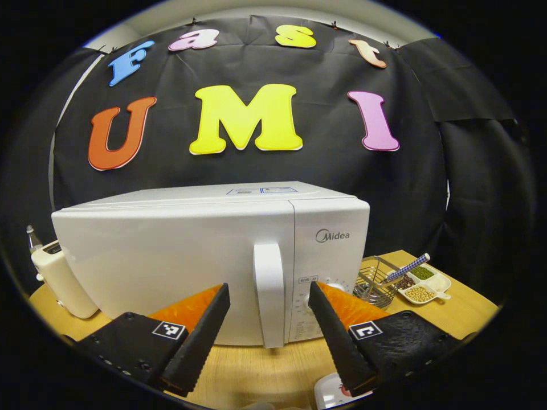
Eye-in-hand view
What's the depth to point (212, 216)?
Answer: around 13.8 centimeters
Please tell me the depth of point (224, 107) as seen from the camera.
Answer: around 47.8 centimeters
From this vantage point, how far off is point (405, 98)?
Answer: around 50.3 centimeters
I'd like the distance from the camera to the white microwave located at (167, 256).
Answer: around 13.9 centimeters
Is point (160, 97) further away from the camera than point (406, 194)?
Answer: no
